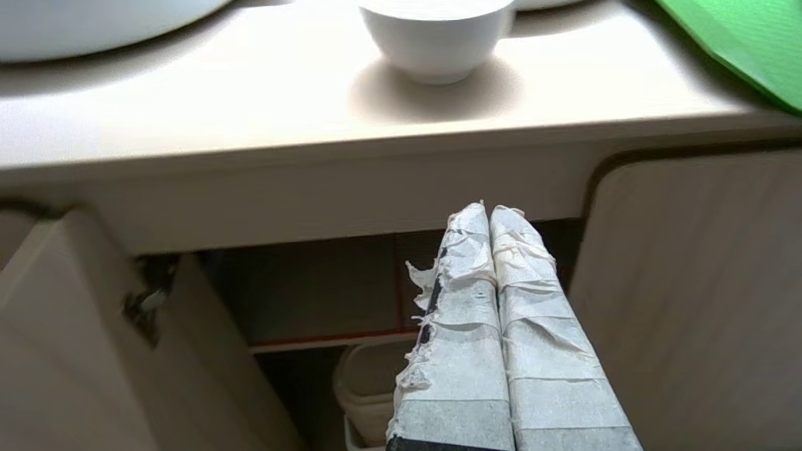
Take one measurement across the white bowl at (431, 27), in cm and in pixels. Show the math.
Real span ≈ 9.6 cm
Endpoints: (368, 27), (509, 27)
Apparent span = 509 − 368 = 141 px
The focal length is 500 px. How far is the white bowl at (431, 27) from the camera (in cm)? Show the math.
Depth = focal length × real span ÷ apparent span = 500 × 9.6 ÷ 141 = 34.0 cm
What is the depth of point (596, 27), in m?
0.444
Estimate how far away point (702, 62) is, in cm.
40.0
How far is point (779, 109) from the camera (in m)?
0.352
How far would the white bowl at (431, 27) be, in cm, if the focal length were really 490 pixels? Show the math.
Depth = focal length × real span ÷ apparent span = 490 × 9.6 ÷ 141 = 33.4 cm
